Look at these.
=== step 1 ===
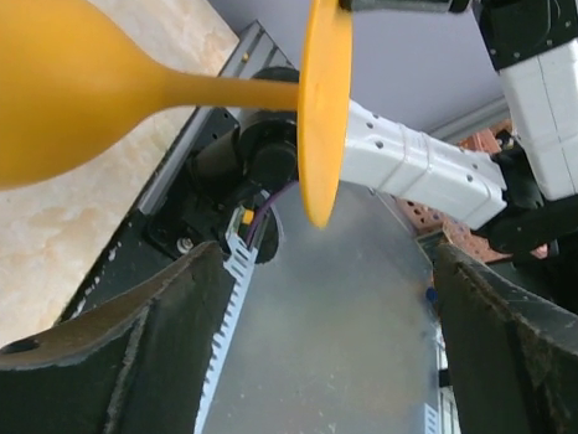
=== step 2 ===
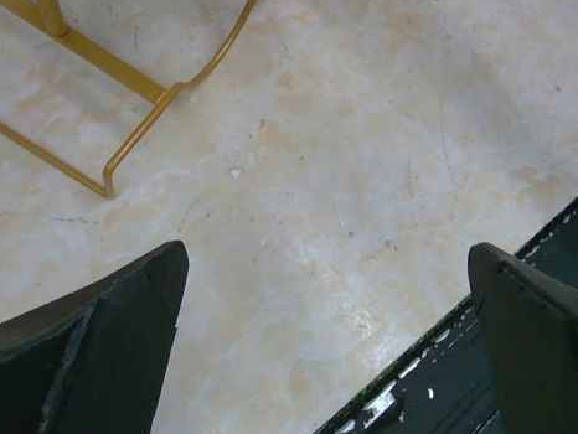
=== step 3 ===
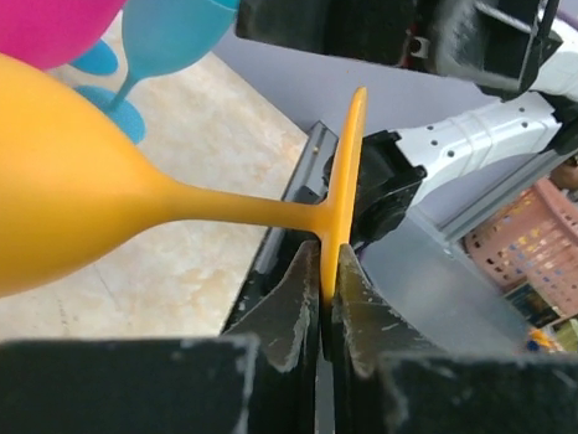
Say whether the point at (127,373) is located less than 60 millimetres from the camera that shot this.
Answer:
yes
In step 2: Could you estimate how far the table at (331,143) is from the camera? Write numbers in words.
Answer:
three hundred fifty-six millimetres
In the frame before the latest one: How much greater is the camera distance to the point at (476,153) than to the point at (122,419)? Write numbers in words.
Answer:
two hundred seventy-six millimetres
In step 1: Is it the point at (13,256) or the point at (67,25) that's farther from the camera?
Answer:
the point at (13,256)
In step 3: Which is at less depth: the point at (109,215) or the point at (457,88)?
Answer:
the point at (109,215)
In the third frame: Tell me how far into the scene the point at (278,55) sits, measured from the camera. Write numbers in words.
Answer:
seven hundred thirty-four millimetres
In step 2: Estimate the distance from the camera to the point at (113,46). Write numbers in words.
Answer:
three hundred thirty-seven millimetres
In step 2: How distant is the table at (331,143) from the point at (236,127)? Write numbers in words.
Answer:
seventy-one millimetres
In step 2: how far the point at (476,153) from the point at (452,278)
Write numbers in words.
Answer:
one hundred ten millimetres
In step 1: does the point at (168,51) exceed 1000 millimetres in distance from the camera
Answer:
no
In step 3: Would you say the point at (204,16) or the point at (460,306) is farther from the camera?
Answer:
the point at (460,306)
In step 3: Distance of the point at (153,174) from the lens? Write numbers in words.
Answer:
one hundred thirty-nine millimetres
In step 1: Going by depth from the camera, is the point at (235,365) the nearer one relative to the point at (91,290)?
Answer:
no
